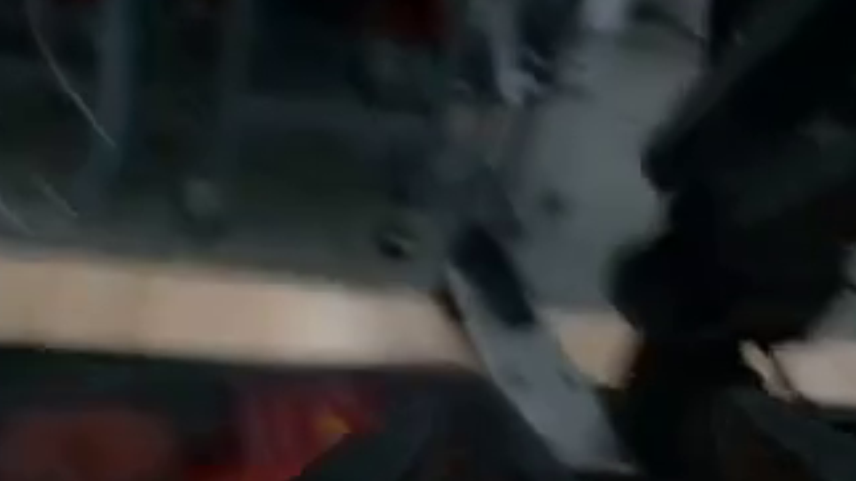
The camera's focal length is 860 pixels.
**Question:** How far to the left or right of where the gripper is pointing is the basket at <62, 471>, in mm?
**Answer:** 125 mm left

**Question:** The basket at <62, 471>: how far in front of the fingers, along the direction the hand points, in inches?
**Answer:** 3.5 in

